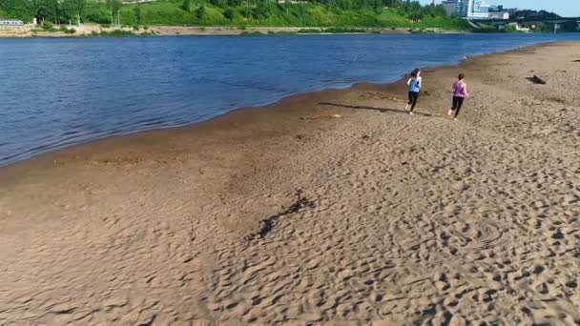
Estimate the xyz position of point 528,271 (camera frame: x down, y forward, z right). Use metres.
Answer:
(2.01, 7.70, 4.44)

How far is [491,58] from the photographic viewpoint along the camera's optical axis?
57812mm

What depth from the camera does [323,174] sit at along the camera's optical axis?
13211 mm

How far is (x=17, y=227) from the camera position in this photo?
10.2 metres

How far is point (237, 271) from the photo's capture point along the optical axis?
27.3 ft

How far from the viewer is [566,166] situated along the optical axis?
12656mm

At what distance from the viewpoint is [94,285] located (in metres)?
7.96

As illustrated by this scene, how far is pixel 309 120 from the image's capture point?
70.8 feet

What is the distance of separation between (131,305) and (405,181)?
8162mm

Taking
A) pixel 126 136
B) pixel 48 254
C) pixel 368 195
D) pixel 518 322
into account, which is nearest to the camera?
pixel 518 322

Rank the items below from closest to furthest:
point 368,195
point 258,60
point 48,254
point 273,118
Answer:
1. point 48,254
2. point 368,195
3. point 273,118
4. point 258,60

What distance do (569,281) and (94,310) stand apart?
8.38 meters

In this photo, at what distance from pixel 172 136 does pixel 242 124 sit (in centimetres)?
402

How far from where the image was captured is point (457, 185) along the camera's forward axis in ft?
38.3

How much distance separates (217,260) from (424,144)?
1005cm

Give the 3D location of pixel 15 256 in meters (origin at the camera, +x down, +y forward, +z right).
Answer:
(2.02, 8.91, -5.90)

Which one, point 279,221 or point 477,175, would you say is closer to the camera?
point 279,221

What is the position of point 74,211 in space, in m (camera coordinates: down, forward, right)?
(1.29, 11.12, -5.77)

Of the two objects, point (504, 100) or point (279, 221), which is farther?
point (504, 100)

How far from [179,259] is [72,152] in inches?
402

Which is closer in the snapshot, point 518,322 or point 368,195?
point 518,322

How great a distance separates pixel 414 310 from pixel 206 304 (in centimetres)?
359

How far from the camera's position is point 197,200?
11.8 meters
